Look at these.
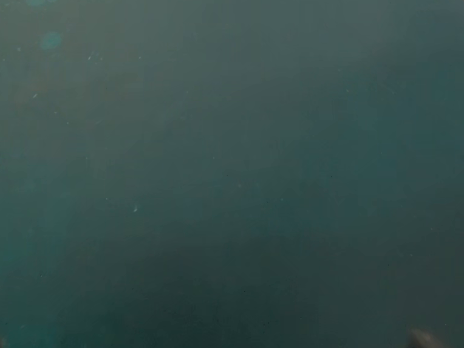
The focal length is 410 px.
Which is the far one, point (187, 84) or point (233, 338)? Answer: Point (187, 84).
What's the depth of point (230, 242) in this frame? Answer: Approx. 7.6 in.
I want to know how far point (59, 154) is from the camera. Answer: Approx. 8.1 in.
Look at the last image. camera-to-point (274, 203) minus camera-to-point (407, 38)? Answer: Approx. -3.2 in.
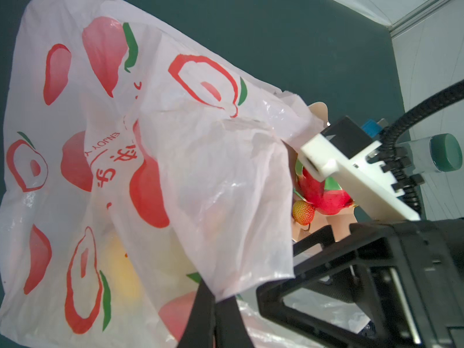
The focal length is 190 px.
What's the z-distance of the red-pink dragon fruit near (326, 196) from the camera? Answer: Approx. 13.5 in.
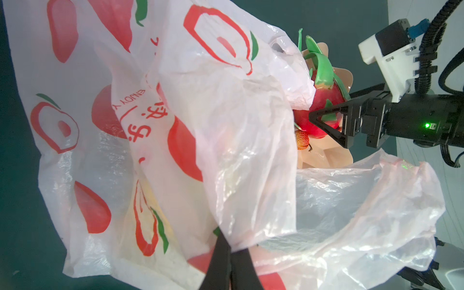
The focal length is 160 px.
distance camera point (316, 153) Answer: Approx. 13.8 in.
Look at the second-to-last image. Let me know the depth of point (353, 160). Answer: Approx. 6.0 in.
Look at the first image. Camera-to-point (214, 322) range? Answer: Approx. 6.9 in.
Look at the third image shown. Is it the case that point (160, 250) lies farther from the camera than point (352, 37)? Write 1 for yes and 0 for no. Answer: 0
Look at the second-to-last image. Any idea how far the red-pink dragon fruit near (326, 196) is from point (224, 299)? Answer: Approx. 12.2 in.
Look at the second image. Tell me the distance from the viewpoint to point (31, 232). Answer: Approx. 7.7 in.
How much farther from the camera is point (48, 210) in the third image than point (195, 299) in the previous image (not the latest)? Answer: 4.3 in.
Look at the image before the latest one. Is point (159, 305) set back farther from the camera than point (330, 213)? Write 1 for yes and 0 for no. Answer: 0
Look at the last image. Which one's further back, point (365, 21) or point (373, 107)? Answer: Point (365, 21).
